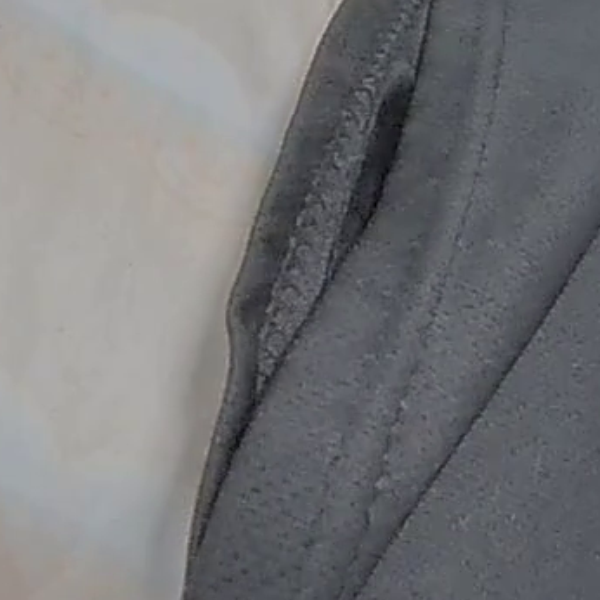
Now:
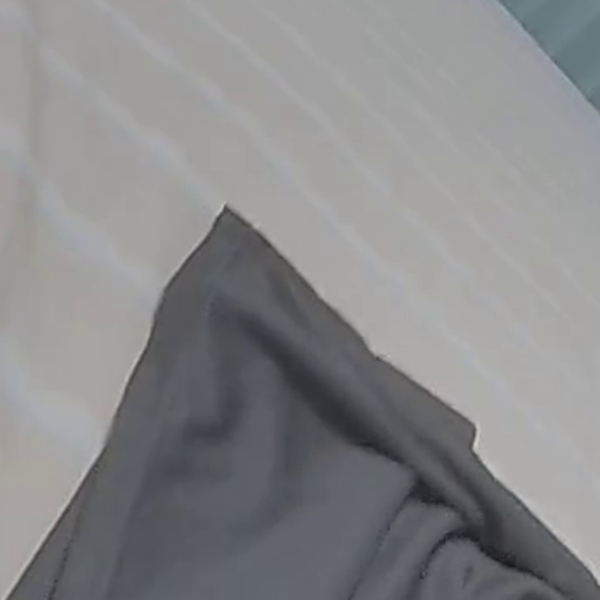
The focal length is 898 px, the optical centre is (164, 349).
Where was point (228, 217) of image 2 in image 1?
out of view
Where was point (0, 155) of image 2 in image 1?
out of view
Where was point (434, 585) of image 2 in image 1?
out of view
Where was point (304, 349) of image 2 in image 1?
out of view
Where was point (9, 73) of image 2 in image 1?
out of view
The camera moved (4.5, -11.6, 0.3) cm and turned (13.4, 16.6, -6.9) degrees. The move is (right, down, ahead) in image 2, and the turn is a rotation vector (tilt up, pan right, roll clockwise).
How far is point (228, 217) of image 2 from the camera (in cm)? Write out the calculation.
In image 1: out of view, so can't triangulate
Depth by eye ≈ 37.6 cm
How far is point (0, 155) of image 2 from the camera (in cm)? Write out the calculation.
In image 1: out of view, so can't triangulate
Depth by eye ≈ 31.7 cm
